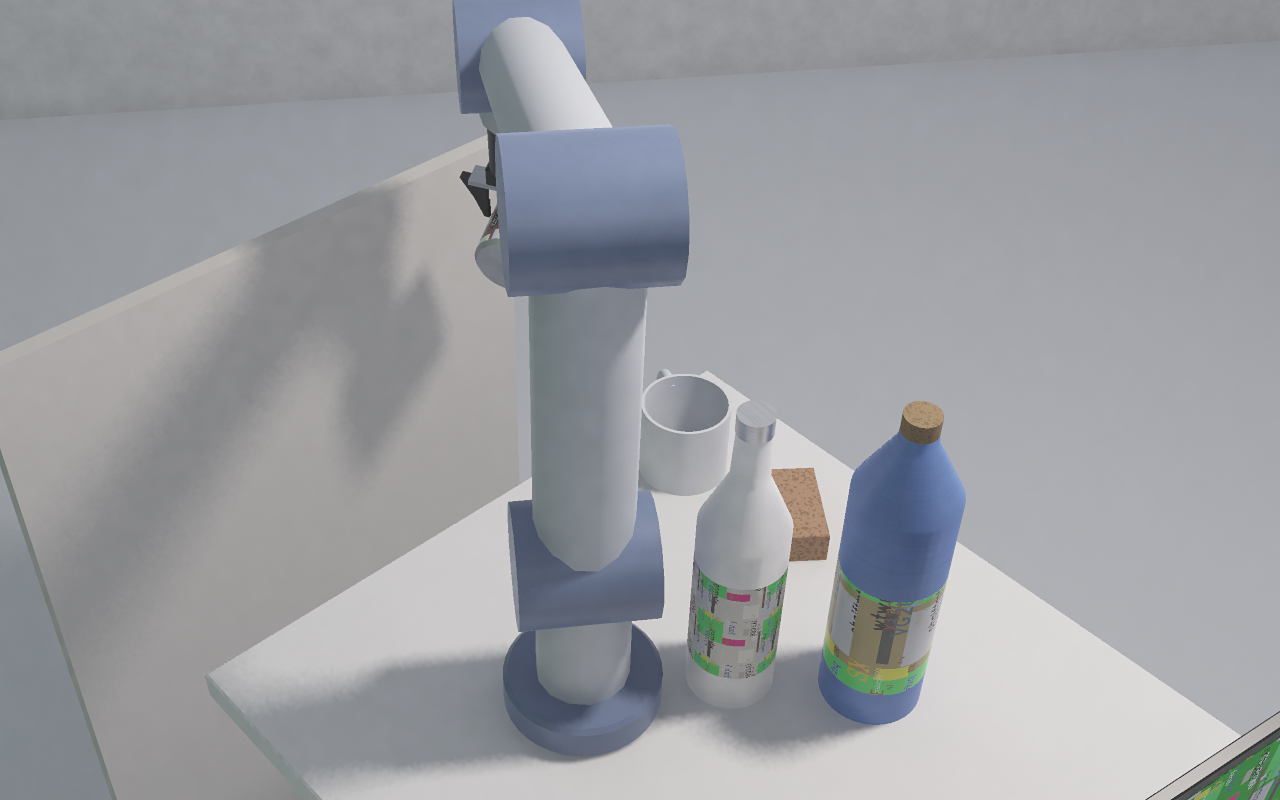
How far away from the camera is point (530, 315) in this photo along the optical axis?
102.9 cm

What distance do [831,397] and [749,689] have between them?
63.21 inches

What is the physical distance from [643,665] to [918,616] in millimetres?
236

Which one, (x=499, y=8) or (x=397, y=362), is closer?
(x=499, y=8)

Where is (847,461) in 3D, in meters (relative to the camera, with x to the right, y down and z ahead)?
(0.366, 0.108, 2.734)

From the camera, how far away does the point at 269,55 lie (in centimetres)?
350.1

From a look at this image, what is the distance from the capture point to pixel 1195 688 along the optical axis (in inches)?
93.58

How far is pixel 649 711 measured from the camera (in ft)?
4.181

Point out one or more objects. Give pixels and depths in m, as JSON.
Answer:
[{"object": "mug", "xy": [681, 451], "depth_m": 1.461}]

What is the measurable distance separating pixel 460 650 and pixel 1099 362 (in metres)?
1.939

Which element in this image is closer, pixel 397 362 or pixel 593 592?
pixel 593 592

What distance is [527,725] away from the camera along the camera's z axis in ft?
4.148

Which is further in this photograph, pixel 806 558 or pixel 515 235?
pixel 806 558

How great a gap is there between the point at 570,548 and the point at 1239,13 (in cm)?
332.8

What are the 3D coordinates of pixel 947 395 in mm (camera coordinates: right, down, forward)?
(571, -8, 2876)

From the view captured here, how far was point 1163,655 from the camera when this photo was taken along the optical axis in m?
2.424

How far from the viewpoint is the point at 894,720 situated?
4.277ft

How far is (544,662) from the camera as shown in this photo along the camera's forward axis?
1.254m
